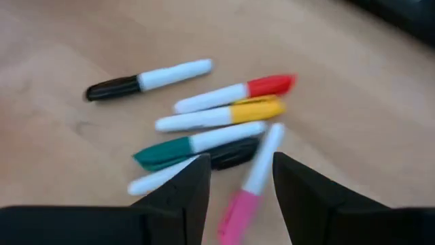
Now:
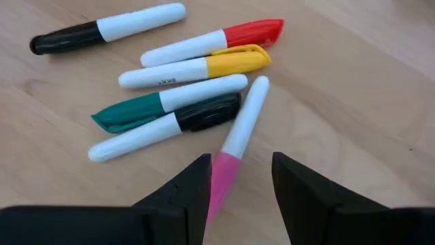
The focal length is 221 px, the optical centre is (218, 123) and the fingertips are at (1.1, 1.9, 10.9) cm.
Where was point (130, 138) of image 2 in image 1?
[163, 175]
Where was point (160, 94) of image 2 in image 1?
[191, 137]
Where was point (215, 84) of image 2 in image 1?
[236, 130]
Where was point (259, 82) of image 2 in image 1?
[275, 128]
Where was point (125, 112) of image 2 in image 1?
[160, 153]
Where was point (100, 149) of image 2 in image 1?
[138, 184]
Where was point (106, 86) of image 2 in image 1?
[144, 129]
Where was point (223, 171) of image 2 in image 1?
[243, 206]
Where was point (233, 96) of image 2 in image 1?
[251, 141]
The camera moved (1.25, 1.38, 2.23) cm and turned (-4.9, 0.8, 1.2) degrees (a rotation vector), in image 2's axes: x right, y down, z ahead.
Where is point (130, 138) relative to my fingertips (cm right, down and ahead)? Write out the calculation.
Same point in image 1: (163, 175)
Lens distortion: small
Without the rotation = (163, 175) rotated by (4.9, -0.8, -1.2) degrees = (162, 157)
Disparity in x = 162 - 130 = 32 px
Pixels from centre = 162 - 218 = -56 px
Depth = (focal length * move right - pixels from centre * move ahead) / disparity = (221 * 1.25 - (-56) * 2.23) / 32 = (276.25 - (-124.88)) / 32 = 401.13 / 32 = 12.5 cm
Right of the camera = (x - centre x) * depth / focal length = (130 - 218) * 12.5 / 221 = -5.0 cm
Down from the camera = (y - centre y) * depth / focal length = (138 - 123) * 12.5 / 221 = 0.8 cm
From the fingertips = (right, down, depth) - fingertips = (-5.0, 0.8, 12.5) - (1.1, 1.9, 10.9) = (-6.1, -1.1, 1.6) cm
If I closed now, would that point be between the fingertips? no
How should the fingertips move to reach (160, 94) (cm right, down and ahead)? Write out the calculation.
Same point in image 1: (191, 137)
Lens distortion: small
Without the rotation = (191, 137) rotated by (4.9, -0.8, -1.2) degrees = (188, 119)
Disparity in x = 188 - 160 = 28 px
Pixels from centre = 188 - 218 = -30 px
Depth = (focal length * move right - pixels from centre * move ahead) / disparity = (221 * 1.25 - (-30) * 2.23) / 28 = (276.25 - (-66.9)) / 28 = 343.15 / 28 = 12.3 cm
Right of the camera = (x - centre x) * depth / focal length = (160 - 218) * 12.3 / 221 = -3.2 cm
Down from the camera = (y - centre y) * depth / focal length = (94 - 123) * 12.3 / 221 = -1.6 cm
From the fingertips = (right, down, depth) - fingertips = (-3.2, -1.6, 12.3) - (1.1, 1.9, 10.9) = (-4.3, -3.5, 1.4) cm
If I closed now, would that point be between the fingertips? no
